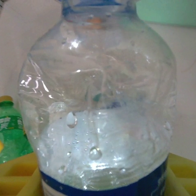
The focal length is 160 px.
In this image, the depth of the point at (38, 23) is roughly 43 cm.
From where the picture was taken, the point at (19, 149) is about 30 cm away.
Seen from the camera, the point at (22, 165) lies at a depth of 7 cm.
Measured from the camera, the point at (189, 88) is 21 cm away.
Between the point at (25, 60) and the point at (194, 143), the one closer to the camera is the point at (194, 143).
